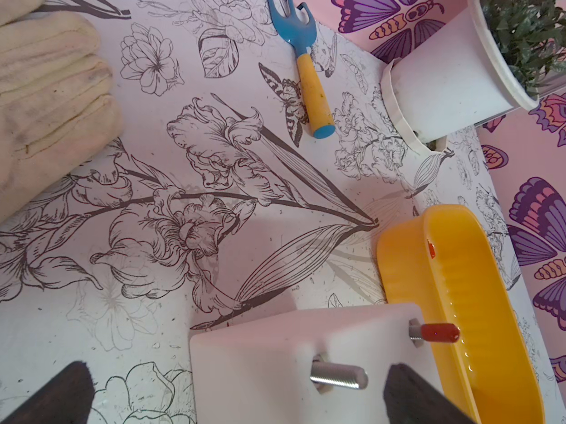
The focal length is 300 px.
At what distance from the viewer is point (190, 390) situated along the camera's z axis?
0.200 m

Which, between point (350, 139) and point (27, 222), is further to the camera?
point (350, 139)

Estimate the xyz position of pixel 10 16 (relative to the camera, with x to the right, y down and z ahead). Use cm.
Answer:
(-17.9, -12.1, 17.5)

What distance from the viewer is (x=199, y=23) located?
296mm

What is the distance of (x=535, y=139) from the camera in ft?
2.463

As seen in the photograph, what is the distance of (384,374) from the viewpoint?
0.532 feet

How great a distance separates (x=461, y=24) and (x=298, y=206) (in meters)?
0.330

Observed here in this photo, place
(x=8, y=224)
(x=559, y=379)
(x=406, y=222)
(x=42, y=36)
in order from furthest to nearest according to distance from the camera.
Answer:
(x=559, y=379)
(x=406, y=222)
(x=42, y=36)
(x=8, y=224)

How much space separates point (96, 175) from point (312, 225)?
0.675 ft

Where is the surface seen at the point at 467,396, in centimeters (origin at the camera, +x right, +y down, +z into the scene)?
(15.9, 15.3, 29.7)

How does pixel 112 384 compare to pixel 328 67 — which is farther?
pixel 328 67

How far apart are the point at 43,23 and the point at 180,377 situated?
0.246 m

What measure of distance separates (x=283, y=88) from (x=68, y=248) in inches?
10.74

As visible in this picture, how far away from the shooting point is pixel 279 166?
0.315 m

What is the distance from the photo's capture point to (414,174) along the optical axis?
0.509 metres

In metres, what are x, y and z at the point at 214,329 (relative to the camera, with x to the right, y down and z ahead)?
(-0.053, 0.082, 0.222)

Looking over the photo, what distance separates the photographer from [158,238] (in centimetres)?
21.1

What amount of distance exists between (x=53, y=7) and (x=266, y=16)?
0.241 m

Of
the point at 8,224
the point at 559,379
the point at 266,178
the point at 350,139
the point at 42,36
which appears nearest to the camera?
the point at 8,224

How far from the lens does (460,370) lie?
0.300 m

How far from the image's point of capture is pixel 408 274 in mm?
337

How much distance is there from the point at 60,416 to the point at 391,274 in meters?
0.330

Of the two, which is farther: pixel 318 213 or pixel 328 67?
pixel 328 67
